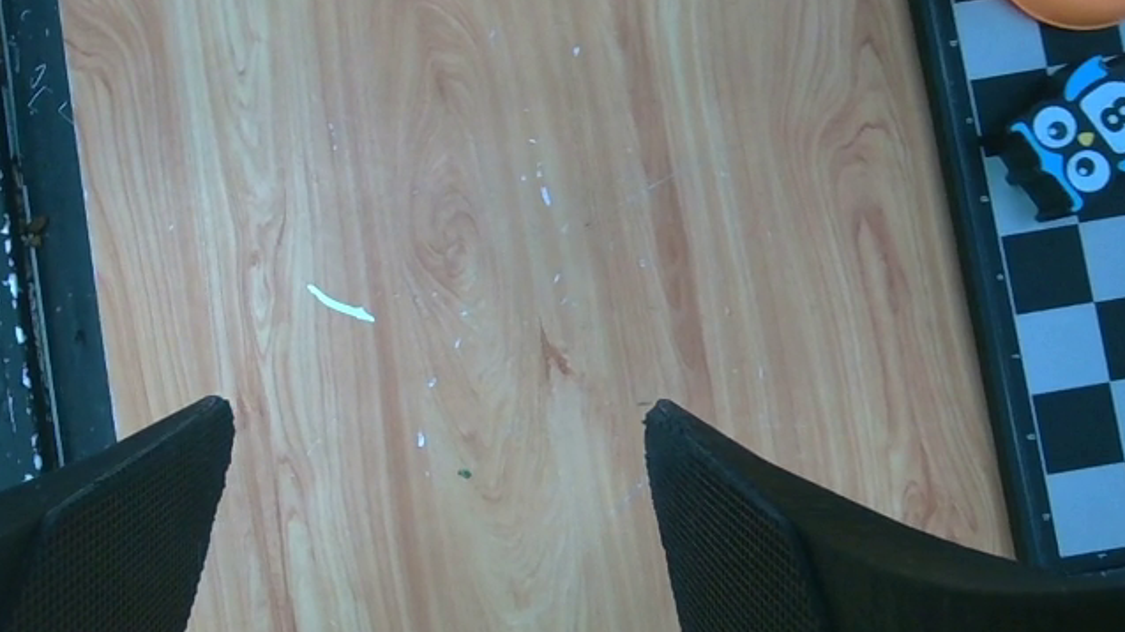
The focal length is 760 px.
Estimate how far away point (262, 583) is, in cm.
34.3
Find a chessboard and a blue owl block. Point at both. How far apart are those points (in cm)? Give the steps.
Chessboard: at (1094, 283), depth: about 33.2 cm
Blue owl block: at (1083, 138), depth: about 31.6 cm
Offset across the image: about 6.3 cm
Depth offset = 33.2 - 31.6 = 1.6 cm
Straight-line distance = sqrt(offset across the image^2 + depth offset^2) = sqrt(6.3^2 + 1.6^2) = 6.5 cm
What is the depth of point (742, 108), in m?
0.355
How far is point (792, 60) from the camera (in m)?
0.356
